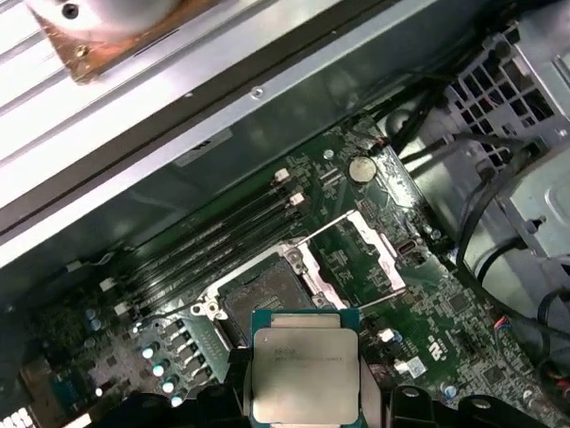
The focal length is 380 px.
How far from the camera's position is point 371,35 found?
5.41 inches

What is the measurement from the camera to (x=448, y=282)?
0.919 ft

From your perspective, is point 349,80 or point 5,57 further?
point 5,57

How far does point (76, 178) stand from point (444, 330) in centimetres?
26.1

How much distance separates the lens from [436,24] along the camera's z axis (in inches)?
8.32

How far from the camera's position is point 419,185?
299 mm

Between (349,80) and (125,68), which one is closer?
(349,80)

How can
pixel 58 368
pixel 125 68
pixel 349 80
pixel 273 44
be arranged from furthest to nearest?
1. pixel 125 68
2. pixel 58 368
3. pixel 349 80
4. pixel 273 44

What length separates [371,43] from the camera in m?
0.142

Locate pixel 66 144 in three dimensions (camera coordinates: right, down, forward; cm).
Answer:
(-18.3, -5.8, 31.0)

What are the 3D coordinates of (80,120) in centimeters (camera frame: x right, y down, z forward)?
(-17.1, -7.8, 31.2)

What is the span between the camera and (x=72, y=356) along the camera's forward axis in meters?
0.277

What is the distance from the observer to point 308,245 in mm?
282

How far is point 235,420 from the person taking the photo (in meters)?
0.095

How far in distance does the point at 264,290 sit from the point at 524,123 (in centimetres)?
20.7

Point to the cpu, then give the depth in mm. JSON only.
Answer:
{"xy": [304, 374], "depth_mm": 149}

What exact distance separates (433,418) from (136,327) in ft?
0.753

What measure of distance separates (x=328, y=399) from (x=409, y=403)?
0.172ft
